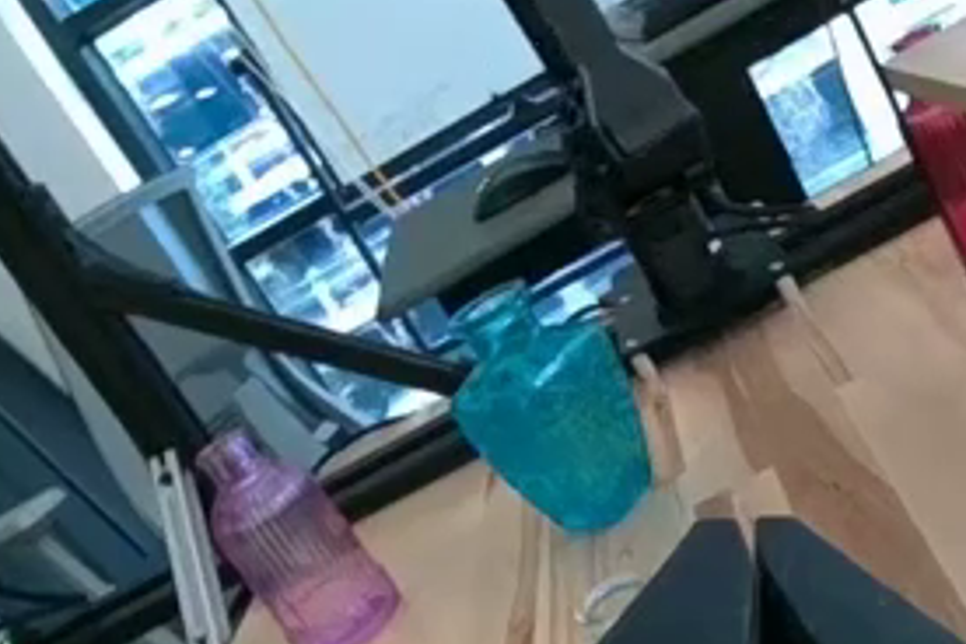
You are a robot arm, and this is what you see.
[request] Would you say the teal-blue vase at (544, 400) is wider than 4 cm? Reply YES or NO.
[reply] YES
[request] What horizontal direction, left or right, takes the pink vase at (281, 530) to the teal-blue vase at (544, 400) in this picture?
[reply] right
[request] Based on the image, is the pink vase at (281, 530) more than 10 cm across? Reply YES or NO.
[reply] NO
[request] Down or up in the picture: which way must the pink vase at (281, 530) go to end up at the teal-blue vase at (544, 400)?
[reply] up
